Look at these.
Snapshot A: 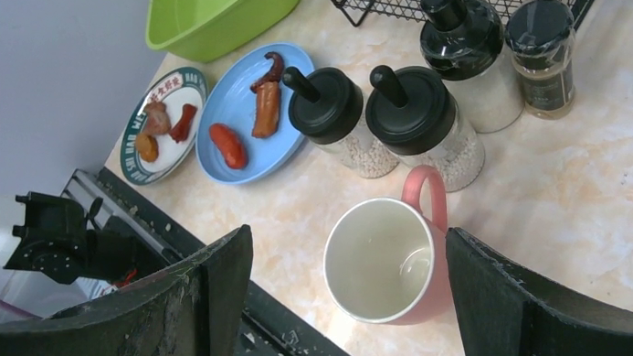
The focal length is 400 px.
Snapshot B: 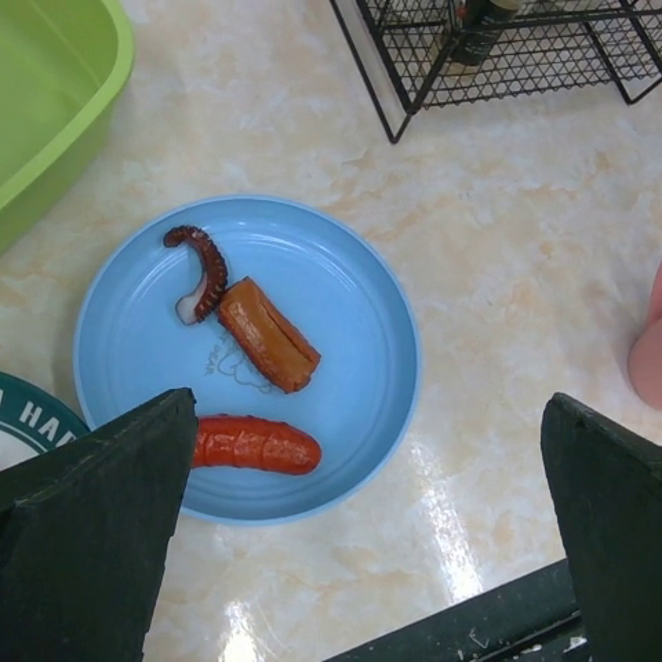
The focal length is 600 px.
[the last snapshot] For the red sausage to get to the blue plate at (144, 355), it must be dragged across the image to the left.
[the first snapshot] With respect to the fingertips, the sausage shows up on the left side of the frame.
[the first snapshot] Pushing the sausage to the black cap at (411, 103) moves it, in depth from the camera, closer
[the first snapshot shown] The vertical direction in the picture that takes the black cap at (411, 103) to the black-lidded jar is up.
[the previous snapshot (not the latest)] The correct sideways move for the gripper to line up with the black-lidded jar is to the right.
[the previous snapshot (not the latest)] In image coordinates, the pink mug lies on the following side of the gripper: right.
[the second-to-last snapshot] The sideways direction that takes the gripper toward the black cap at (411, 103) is right.
